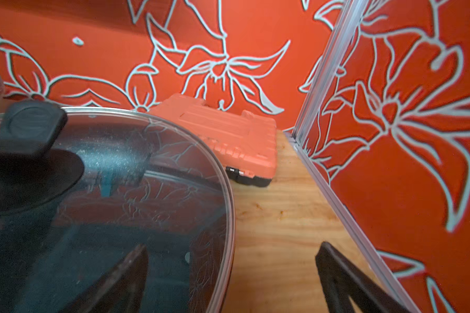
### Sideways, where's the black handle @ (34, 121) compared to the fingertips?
Roughly 5.6 in to the left for the black handle @ (34, 121).

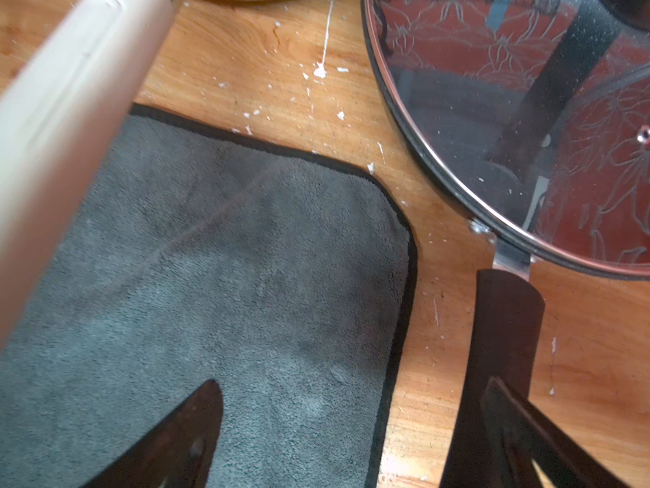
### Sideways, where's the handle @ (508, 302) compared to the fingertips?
Roughly 3.0 in to the right for the handle @ (508, 302).

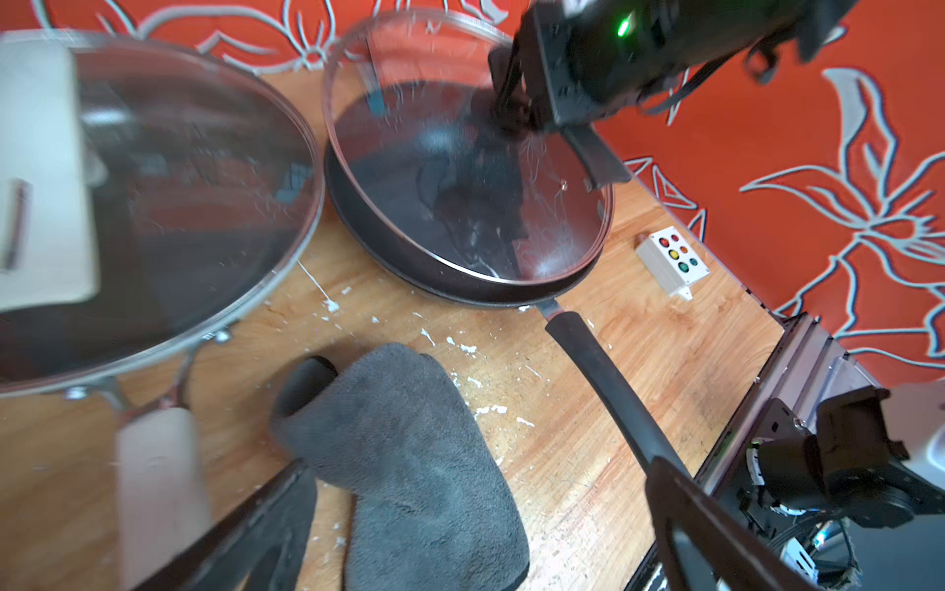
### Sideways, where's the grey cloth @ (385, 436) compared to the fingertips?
Roughly 2.5 in to the left for the grey cloth @ (385, 436).

